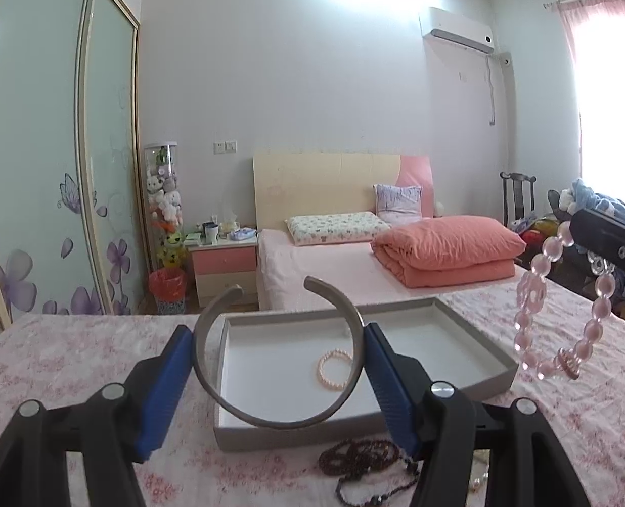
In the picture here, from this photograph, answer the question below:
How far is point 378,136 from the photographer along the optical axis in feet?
7.75

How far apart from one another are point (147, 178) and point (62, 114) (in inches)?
36.38

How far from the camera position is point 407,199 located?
91.37 inches

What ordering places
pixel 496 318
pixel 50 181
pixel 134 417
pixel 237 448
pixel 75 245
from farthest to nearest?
pixel 75 245 → pixel 50 181 → pixel 496 318 → pixel 237 448 → pixel 134 417

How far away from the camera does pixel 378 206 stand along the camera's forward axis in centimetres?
232.4

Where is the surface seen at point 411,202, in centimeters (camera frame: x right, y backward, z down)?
(77.9, -233.1, -39.7)

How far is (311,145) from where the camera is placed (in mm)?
2275

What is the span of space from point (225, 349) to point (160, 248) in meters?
1.95

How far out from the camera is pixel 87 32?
3.171 ft

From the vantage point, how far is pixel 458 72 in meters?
2.35

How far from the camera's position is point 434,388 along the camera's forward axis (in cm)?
7.4

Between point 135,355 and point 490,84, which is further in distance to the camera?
point 490,84

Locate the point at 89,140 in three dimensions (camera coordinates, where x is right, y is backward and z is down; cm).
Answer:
(-114.1, -122.7, -60.0)

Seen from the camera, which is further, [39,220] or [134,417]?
[39,220]

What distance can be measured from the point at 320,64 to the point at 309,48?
163 mm

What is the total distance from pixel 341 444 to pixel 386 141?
8.126 feet

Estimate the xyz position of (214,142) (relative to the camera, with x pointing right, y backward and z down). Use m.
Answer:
(-0.713, -2.115, -0.826)

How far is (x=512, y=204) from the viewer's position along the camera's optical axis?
2335mm

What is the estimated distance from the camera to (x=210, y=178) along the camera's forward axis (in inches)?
85.70

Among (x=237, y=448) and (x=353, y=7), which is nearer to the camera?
(x=237, y=448)

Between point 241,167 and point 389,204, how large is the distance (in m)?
1.14

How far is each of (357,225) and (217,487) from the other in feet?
6.26

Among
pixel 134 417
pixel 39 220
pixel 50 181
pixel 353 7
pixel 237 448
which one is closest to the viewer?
pixel 134 417
